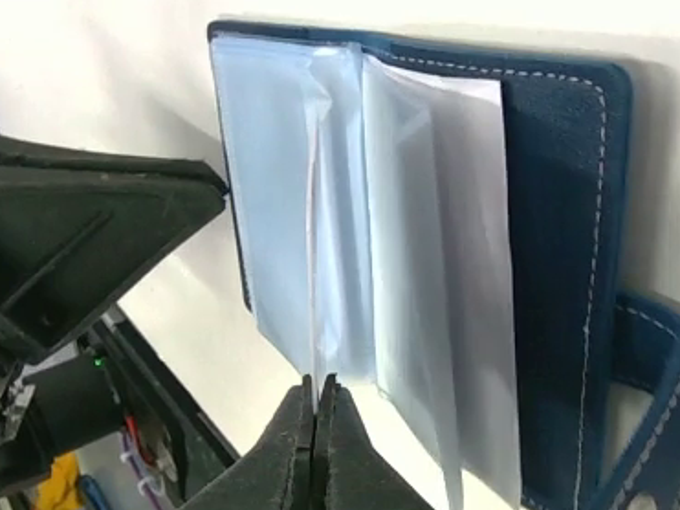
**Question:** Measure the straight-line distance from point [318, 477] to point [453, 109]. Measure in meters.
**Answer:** Around 0.079 m.

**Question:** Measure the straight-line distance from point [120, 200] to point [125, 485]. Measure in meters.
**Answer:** Around 0.519 m.

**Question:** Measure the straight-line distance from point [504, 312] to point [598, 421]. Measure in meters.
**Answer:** Around 0.028 m.

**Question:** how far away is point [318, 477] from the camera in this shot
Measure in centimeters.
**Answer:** It's about 9.4 cm away.

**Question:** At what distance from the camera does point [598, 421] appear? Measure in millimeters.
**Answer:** 137 mm or so.

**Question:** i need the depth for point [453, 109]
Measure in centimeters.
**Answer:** Estimated at 14.1 cm.

